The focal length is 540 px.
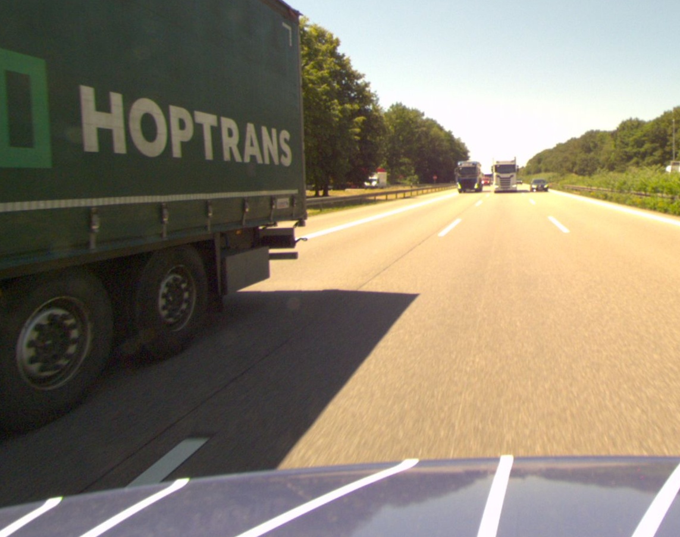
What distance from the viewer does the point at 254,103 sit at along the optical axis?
6.83 meters

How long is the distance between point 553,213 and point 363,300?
53.7 ft

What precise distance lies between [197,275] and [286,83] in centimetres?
310

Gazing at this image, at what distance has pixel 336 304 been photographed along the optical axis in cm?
793

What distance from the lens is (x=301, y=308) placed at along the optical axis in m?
7.92

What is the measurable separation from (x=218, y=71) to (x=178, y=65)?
0.69 m

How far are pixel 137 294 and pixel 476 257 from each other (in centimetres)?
723

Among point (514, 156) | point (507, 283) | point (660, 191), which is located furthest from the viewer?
point (514, 156)

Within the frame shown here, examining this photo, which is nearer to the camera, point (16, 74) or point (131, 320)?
point (16, 74)

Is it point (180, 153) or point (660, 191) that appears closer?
point (180, 153)

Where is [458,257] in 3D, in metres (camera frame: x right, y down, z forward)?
(2.49, -0.19, 11.38)

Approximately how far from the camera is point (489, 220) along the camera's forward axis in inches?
787

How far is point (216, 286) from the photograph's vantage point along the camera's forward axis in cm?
635

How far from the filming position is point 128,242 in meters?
4.88

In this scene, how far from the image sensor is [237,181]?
6410mm

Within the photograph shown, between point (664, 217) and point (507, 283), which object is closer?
point (507, 283)

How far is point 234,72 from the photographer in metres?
6.38

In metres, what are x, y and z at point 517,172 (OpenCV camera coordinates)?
(19.61, -10.49, 57.65)

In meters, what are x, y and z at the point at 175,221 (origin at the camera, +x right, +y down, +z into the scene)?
(-1.34, -0.45, 5.40)

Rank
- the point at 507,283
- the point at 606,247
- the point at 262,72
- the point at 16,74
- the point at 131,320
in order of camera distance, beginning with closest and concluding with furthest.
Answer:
1. the point at 16,74
2. the point at 131,320
3. the point at 262,72
4. the point at 507,283
5. the point at 606,247

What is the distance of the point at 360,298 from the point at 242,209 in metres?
2.30

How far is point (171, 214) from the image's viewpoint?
543cm

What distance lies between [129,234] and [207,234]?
112 cm
